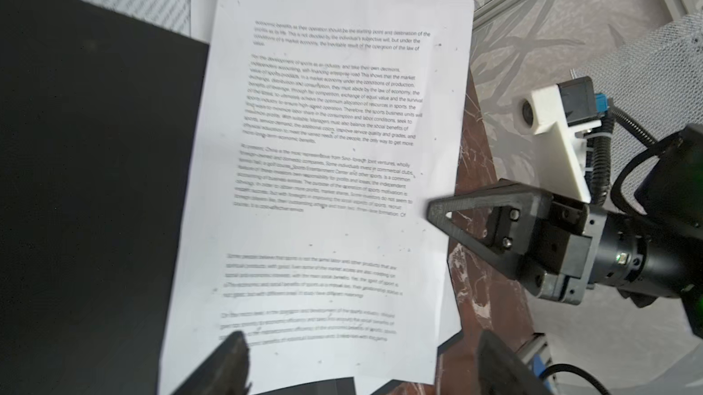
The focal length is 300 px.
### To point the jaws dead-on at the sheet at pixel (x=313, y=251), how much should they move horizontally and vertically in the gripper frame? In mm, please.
left 35; down 66

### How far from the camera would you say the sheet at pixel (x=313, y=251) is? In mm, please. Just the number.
235

